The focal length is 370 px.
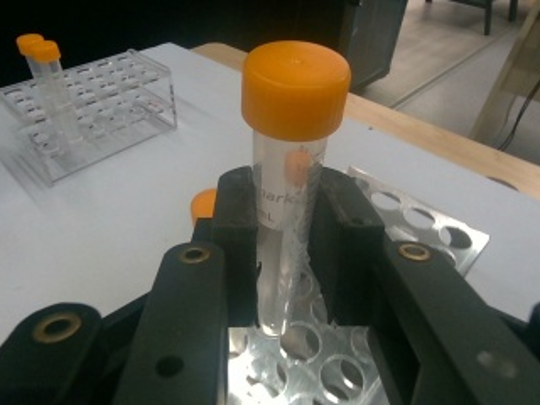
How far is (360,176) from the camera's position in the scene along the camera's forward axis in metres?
0.264

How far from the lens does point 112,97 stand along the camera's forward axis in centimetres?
35.0

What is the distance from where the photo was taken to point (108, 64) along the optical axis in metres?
0.400

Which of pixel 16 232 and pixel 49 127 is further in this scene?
pixel 49 127

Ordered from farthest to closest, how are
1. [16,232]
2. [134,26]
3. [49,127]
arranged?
[134,26], [49,127], [16,232]

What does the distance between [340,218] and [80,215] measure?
0.306 m

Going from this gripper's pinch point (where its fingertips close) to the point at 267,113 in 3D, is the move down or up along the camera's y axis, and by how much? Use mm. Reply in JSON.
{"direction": "up", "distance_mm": 21}

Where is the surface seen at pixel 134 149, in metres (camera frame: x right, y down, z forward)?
(-0.149, -0.058, 0.398)

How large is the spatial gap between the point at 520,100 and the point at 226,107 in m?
1.328

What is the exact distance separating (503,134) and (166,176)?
4.994 ft

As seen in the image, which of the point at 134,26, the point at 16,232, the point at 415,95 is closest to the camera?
the point at 16,232

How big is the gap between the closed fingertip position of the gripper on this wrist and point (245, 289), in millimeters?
37

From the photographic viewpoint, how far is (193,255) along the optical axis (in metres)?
0.073

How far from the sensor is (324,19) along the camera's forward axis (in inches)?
58.35

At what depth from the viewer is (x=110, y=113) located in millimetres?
390

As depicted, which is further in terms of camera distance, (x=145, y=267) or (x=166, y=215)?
(x=166, y=215)

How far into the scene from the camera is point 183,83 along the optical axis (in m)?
0.522

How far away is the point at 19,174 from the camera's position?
1.173ft

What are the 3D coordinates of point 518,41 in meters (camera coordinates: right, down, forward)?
(0.862, -0.559, 1.296)

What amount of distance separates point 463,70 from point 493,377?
9.268 ft

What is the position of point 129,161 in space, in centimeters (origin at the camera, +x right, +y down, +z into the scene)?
(-14.9, -4.4, 38.1)

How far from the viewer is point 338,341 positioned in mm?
171

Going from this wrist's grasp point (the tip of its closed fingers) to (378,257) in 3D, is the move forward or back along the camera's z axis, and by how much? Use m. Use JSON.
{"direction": "back", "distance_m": 0.035}

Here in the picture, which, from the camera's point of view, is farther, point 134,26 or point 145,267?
point 134,26

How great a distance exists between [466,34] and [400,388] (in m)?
3.569

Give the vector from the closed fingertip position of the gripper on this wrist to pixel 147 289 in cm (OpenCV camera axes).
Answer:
(-9.6, 5.9, 15.8)

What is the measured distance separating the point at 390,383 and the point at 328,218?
35mm
